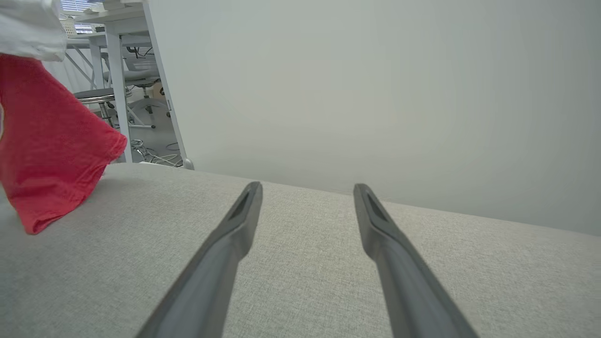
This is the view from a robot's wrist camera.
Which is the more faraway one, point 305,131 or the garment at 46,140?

point 305,131

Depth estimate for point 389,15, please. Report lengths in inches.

around 16.7 in

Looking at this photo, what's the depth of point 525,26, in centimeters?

around 35.2 cm

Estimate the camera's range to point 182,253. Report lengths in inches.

around 10.5 in

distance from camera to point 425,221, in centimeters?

around 33.1 cm

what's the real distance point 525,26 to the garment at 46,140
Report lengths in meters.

around 0.757 m

